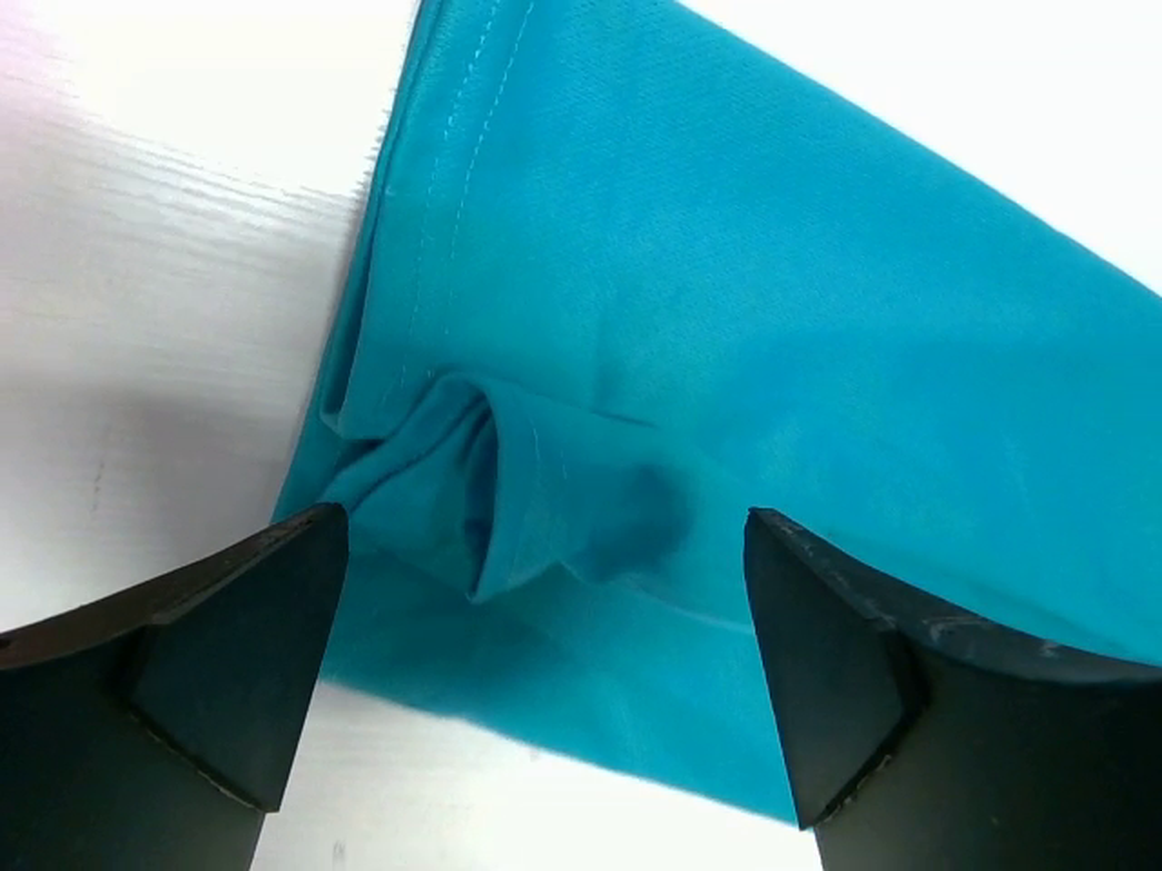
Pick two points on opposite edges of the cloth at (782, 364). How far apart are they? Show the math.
Real size ~ 21.0 cm
Endpoints: (663, 781), (856, 110)
Size in the image = sqrt((856 - 663)**2 + (781 - 110)**2) = 698 px
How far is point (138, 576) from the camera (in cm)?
17.1
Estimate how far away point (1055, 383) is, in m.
0.23
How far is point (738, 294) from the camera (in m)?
0.19
